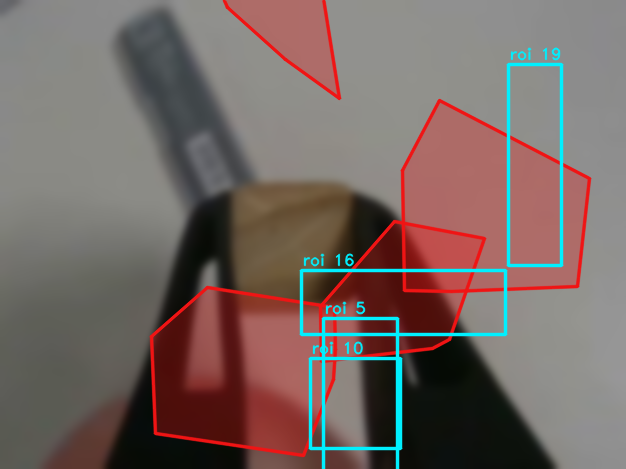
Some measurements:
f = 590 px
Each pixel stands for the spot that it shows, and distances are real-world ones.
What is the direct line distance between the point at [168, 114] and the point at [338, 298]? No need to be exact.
A straight line from the point at [168, 114] to the point at [338, 298] would be 24 centimeters long.
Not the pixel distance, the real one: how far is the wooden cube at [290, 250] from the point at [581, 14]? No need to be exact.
The vector from the wooden cube at [290, 250] to the point at [581, 14] has a length of 27 centimeters.
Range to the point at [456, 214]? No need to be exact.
The point at [456, 214] lies at roughly 29 centimeters from the camera.
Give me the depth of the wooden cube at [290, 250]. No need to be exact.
Relative to the camera, the wooden cube at [290, 250] sits at a depth of 11 centimeters.
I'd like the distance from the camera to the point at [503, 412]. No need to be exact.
The estimated depth of the point at [503, 412] from the camera is 7 centimeters.
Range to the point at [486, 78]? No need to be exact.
Looking through the camera, the point at [486, 78] is about 30 centimeters away.
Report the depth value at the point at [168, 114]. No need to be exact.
From the lens, the point at [168, 114] is about 31 centimeters away.
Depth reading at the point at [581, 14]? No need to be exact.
The distance between the camera and the point at [581, 14] comes out to 30 centimeters.
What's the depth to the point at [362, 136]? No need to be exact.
The range from the camera to the point at [362, 136] is 30 centimeters.
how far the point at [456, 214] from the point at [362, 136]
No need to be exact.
The distance of the point at [456, 214] from the point at [362, 136] is about 6 centimeters.
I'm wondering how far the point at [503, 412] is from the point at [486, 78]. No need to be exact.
A string stretched from the point at [486, 78] to the point at [503, 412] would measure 26 centimeters.
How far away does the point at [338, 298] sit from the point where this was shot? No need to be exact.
The point at [338, 298] lies at roughly 11 centimeters from the camera.
